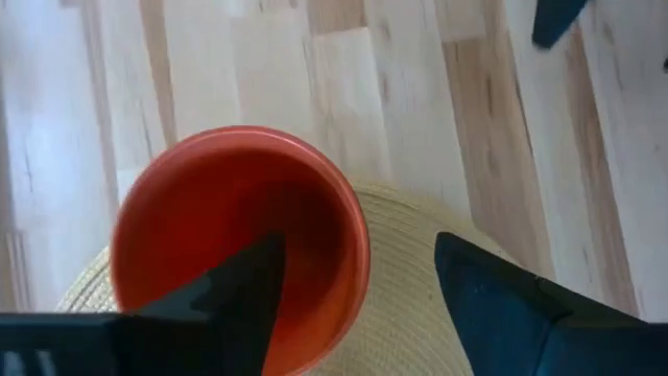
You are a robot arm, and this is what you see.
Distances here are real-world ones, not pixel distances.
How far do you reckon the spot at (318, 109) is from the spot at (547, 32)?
About 5.0 inches apart.
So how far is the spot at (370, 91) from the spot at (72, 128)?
Just about 7.9 inches.
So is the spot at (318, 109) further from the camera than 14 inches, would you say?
No.
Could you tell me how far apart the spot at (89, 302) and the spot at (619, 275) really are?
Roughly 13.0 inches in a straight line.
